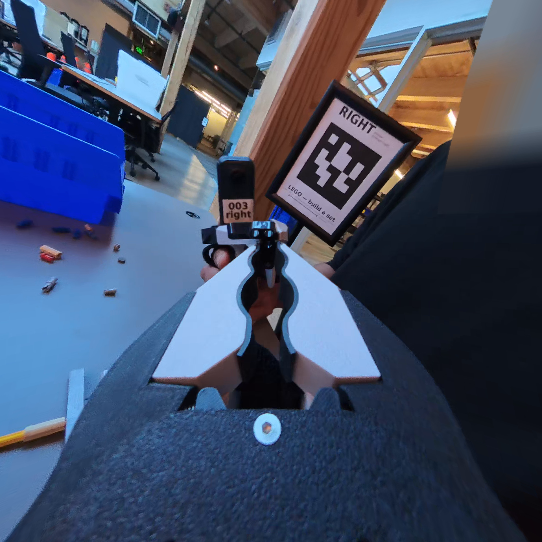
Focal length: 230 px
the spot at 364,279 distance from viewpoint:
0.30 m.
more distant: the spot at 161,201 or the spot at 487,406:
The spot at 161,201.
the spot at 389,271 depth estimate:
0.27 m.
